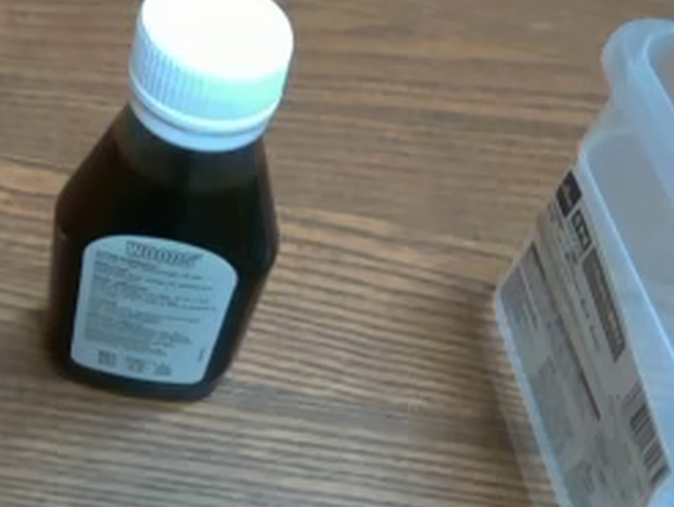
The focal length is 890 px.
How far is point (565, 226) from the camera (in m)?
0.232
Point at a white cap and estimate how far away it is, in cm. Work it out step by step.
Position in the image: (212, 53)
Edge pixels: (135, 47), (282, 79)
Apparent size = √((282 - 135)² + (79 - 47)²) = 150 px
Actual size ≈ 2.7 cm
Depth = focal length × actual size / apparent size = 890 × 2.7 / 150 = 16.0 cm
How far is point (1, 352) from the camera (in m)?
0.241
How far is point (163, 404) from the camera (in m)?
0.242
